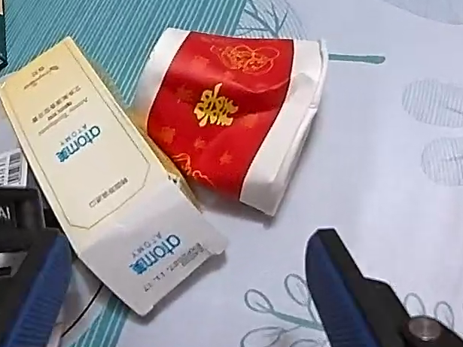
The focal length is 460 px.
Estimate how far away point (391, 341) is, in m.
0.069
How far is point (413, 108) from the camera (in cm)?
19.3
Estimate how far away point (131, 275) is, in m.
0.176
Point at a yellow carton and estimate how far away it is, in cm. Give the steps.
Pixel: (125, 210)
Edges: (55, 212), (147, 139)
Apparent size = √((147 - 55)² + (212 - 139)²) = 117 px
Actual size ≈ 4.9 cm
Depth = focal length × actual size / apparent size = 460 × 4.9 / 117 = 19.3 cm
